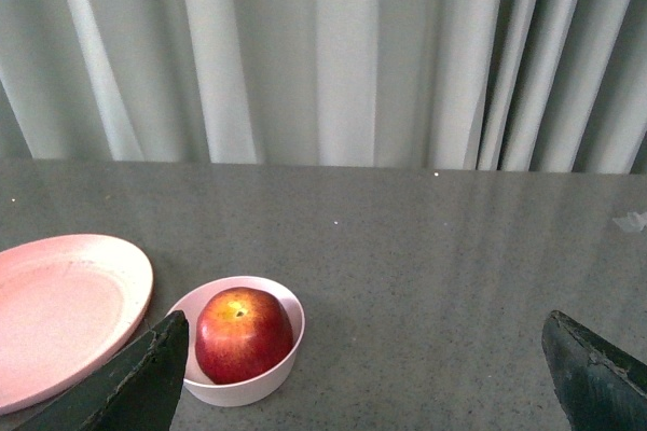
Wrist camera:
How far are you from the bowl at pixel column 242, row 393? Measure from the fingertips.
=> 27.4 centimetres
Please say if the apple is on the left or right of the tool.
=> left
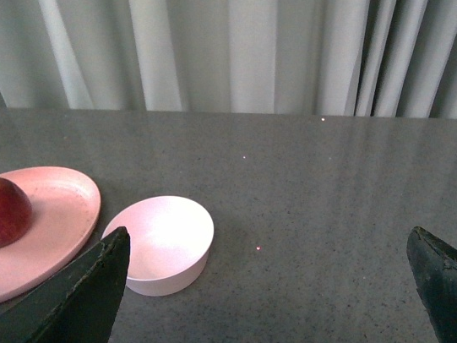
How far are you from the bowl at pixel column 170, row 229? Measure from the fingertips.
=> 35.2 centimetres
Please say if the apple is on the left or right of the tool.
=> left
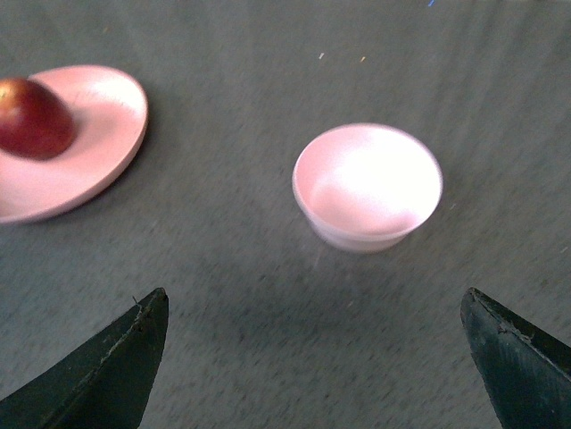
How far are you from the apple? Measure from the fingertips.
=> 39.6 centimetres
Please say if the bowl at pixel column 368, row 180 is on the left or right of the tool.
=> right
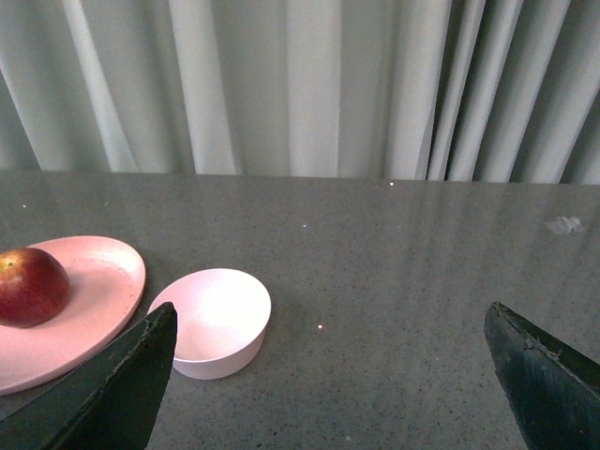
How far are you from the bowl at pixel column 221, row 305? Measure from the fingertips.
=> 35.2 centimetres
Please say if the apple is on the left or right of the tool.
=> left
